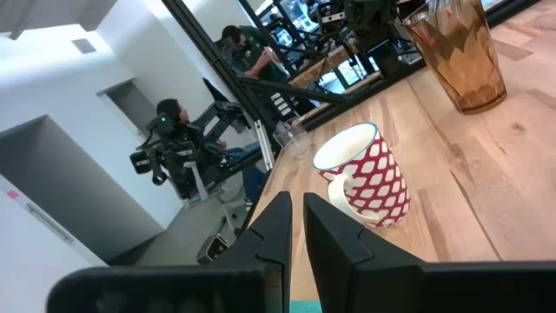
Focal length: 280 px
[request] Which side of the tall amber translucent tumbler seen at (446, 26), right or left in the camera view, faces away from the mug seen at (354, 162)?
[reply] Right
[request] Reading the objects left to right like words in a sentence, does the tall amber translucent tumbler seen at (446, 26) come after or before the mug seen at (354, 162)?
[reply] After
